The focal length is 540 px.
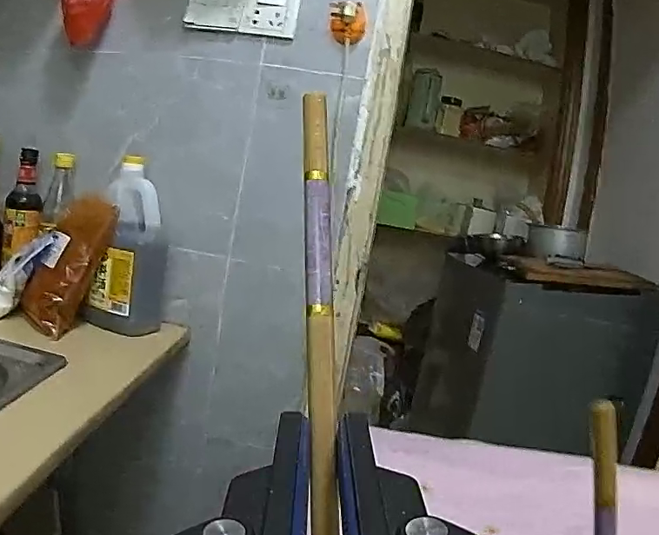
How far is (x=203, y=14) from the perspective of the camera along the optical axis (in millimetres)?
736

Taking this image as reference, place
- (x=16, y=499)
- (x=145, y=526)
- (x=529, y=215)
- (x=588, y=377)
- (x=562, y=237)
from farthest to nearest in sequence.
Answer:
(x=529, y=215), (x=562, y=237), (x=588, y=377), (x=145, y=526), (x=16, y=499)

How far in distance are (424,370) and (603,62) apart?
1.341 metres

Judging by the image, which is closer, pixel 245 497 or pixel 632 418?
pixel 245 497

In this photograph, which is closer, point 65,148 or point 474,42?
point 65,148

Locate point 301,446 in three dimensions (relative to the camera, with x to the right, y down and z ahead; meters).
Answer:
(-0.006, 0.037, 0.107)

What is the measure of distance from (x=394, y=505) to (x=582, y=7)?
2300 millimetres

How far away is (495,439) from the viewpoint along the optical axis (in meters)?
1.193

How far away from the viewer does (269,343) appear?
814mm

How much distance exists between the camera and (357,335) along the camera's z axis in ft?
6.099

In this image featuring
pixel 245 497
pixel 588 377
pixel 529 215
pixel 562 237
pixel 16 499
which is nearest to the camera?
pixel 245 497

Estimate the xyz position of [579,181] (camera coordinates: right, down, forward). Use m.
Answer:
(0.959, -0.339, 1.885)

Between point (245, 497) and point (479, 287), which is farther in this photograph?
point (479, 287)

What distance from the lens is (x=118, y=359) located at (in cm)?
62.6

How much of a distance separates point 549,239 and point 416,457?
1.124 m

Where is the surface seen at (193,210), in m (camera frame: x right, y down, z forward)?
(-0.204, -0.087, 0.787)

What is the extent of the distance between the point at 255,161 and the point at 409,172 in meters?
1.408

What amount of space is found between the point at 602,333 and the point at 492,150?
1061 millimetres

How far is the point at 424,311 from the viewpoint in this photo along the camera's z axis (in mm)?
1746

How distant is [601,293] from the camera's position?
116.4 cm

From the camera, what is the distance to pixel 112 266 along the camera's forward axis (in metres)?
0.699

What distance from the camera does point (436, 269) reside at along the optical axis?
6.924 ft

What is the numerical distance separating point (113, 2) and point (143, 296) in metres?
0.481
